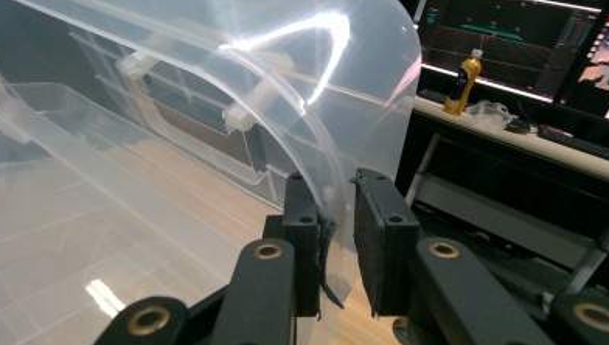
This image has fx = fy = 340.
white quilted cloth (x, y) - no white quilted cloth in this image
